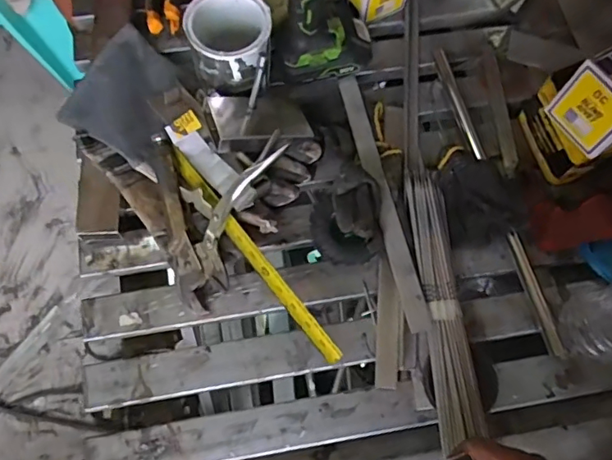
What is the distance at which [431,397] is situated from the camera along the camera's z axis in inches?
22.35

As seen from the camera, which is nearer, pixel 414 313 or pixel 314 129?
pixel 414 313

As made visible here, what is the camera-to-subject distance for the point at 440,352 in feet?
1.85

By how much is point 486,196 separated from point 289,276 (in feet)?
0.83

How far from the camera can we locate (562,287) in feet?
2.04

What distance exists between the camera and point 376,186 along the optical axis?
23.82 inches

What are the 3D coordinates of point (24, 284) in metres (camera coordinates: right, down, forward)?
(-0.818, 0.158, 1.478)

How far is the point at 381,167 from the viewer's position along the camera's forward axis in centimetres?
64.6

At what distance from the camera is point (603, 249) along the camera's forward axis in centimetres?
61.9

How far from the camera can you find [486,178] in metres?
0.62

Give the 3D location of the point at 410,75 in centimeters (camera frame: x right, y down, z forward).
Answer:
(14.3, -21.0, 70.6)

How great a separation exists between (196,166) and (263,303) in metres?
0.18

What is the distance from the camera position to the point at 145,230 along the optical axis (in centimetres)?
62.8

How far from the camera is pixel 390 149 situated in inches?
25.62

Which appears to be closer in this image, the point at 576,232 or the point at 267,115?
the point at 576,232

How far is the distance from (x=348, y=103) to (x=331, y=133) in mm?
57

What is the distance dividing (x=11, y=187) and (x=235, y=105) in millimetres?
1212

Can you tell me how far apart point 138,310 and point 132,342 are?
4.8 cm

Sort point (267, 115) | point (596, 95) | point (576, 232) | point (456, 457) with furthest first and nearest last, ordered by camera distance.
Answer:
point (267, 115) → point (576, 232) → point (596, 95) → point (456, 457)

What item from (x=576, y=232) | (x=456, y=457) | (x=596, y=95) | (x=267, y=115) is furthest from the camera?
(x=267, y=115)

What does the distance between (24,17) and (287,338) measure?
4.149 ft

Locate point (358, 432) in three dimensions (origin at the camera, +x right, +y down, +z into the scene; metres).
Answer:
(0.057, 0.220, 0.561)

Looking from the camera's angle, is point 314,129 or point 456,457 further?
point 314,129
